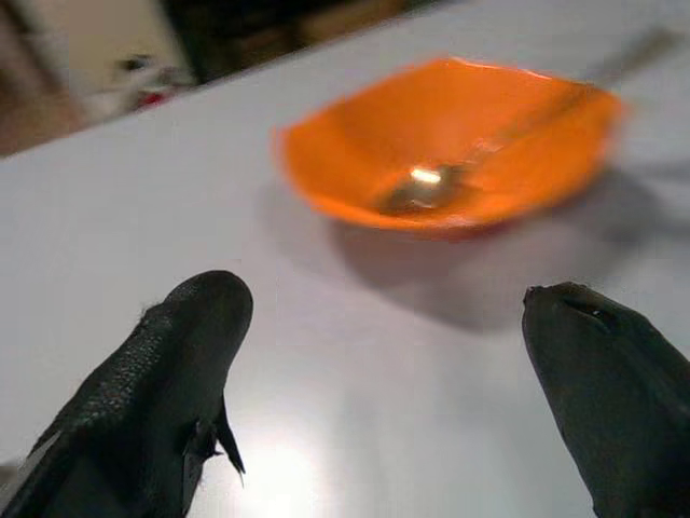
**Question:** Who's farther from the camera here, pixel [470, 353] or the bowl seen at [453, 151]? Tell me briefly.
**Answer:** The bowl seen at [453, 151] lies farther out.

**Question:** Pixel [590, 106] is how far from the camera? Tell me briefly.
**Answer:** Depth: 26.4 cm.

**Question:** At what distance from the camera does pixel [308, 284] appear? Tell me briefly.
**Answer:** 27.4 cm, roughly.

